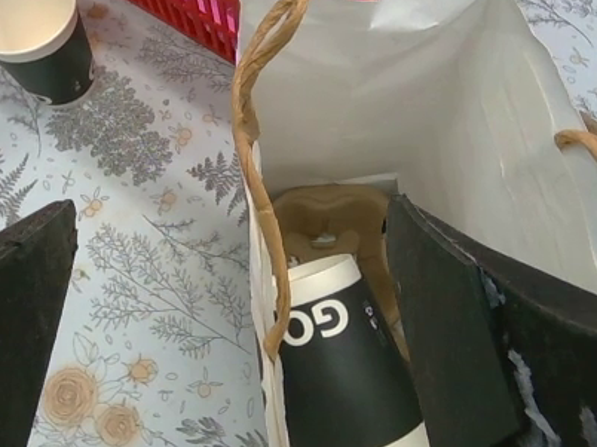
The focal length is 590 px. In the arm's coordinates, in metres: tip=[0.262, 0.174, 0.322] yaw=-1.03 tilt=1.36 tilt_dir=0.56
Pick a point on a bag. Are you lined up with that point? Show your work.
Bag: pixel (423, 86)
Where the gripper would land if lowered vertically: (238, 257)
Gap right in the picture ≈ 0.088 m
Gap up in the picture ≈ 0.106 m
Picture right, in the arm's axes = (cos(yaw), sin(yaw)) = (cos(-1.03), sin(-1.03)) = (0.515, -0.857)
Picture up, in the arm's axes = (-sin(yaw), cos(yaw)) = (0.857, 0.515)
Move = gap right × picture right + gap up × picture up = 0.088 × (0.515, -0.857) + 0.106 × (0.857, 0.515) = (0.136, -0.021) m
Target = tip + move = (0.262, 0.174) + (0.136, -0.021) = (0.398, 0.153) m
Length of the move = √(0.136² + (-0.021)²) = 0.138 m
Lined up (within 0.02 m)? 0.138 ≥ 0.02, so no
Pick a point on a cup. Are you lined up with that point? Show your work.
Cup: pixel (21, 17)
Where the gripper would land if lowered vertically: (238, 257)
Gap right in the picture ≈ -0.196 m
Gap up in the picture ≈ 0.268 m
Picture right, in the arm's axes = (cos(yaw), sin(yaw)) = (cos(-1.03), sin(-1.03)) = (0.515, -0.857)
Picture up, in the arm's axes = (-sin(yaw), cos(yaw)) = (0.857, 0.515)
Move = gap right × picture right + gap up × picture up = -0.196 × (0.515, -0.857) + 0.268 × (0.857, 0.515) = (0.129, 0.306) m
Target = tip + move = (0.262, 0.174) + (0.129, 0.306) = (0.391, 0.480) m
Length of the move = √(0.129² + 0.306²) = 0.332 m
Lined up (within 0.02 m)? 0.332 ≥ 0.02, so no
